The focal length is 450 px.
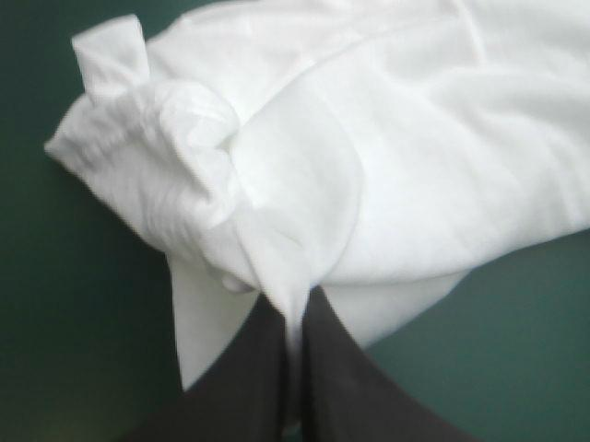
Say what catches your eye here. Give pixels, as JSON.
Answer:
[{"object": "T-shirt", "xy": [370, 166]}]

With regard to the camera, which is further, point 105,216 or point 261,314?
point 105,216

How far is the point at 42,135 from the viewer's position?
0.793 ft

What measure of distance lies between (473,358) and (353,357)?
0.15 metres

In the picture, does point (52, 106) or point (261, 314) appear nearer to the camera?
point (261, 314)

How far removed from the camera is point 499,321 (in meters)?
0.21

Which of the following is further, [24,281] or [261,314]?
[24,281]

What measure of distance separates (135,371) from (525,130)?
209 millimetres

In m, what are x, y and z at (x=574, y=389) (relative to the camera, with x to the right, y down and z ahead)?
(0.125, 0.085, 0.203)

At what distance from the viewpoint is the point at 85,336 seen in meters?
0.21

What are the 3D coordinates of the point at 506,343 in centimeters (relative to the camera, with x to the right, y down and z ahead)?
(9.8, 6.6, 20.9)

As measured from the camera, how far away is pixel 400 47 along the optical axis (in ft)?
0.73

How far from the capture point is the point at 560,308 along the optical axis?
0.695 ft

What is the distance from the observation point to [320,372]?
0.252 ft

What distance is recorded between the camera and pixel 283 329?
9.4 centimetres

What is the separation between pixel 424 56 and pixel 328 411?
19.6 cm

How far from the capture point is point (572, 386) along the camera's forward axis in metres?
0.20

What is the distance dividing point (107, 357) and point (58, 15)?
0.19 m
